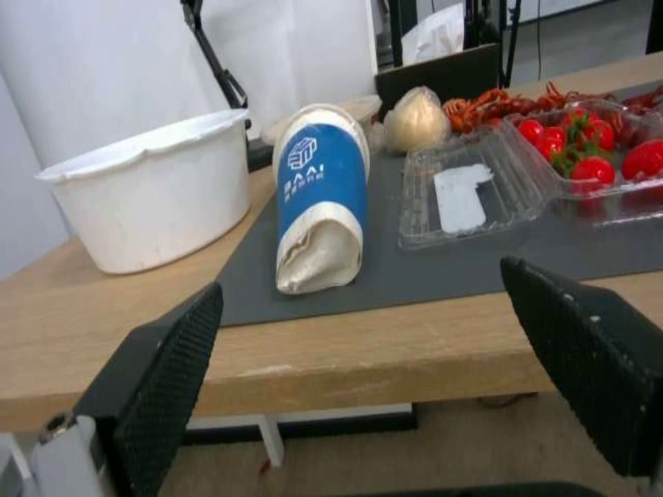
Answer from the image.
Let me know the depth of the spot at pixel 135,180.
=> 31.3 centimetres.
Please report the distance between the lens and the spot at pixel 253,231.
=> 38.1 centimetres.
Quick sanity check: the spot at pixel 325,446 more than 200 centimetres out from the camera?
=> No.
